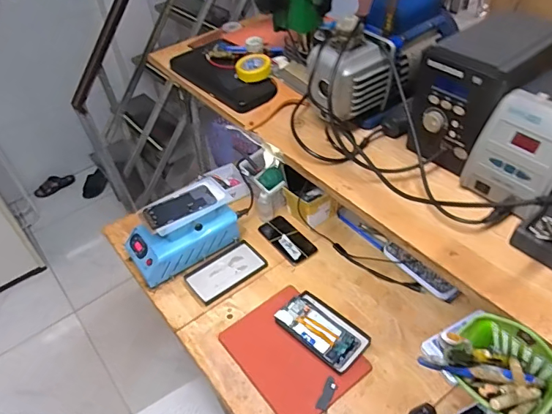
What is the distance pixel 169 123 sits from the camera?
1936 mm

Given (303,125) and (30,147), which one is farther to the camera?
(30,147)

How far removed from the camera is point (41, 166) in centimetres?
218.4

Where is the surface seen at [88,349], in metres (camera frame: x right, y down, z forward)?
(-0.687, 0.526, 1.630)

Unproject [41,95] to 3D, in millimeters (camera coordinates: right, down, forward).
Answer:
(-1062, -505, 2009)

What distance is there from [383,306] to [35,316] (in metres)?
1.447

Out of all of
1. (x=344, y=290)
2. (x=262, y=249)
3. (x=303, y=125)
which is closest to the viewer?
(x=303, y=125)

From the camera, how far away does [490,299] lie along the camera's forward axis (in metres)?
0.490

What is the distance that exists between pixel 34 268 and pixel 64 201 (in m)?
0.449

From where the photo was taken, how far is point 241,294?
3.181 ft

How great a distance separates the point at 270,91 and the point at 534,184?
1.452ft

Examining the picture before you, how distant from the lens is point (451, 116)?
1.888 ft

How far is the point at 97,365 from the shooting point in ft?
5.252

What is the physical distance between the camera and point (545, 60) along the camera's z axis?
0.583 meters

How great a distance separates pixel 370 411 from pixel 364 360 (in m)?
0.093

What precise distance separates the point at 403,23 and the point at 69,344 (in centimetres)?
159.2

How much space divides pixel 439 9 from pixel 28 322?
1773 mm

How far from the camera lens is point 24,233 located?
1886 mm

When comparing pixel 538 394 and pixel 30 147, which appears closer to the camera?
pixel 538 394

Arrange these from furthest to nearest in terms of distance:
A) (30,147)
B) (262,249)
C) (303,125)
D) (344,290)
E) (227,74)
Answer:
(30,147), (262,249), (344,290), (227,74), (303,125)

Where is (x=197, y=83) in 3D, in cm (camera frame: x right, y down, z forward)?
(-15.0, -23.6, 84.3)

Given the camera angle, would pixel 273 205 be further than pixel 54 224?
No

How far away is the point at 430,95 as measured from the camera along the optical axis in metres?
0.587
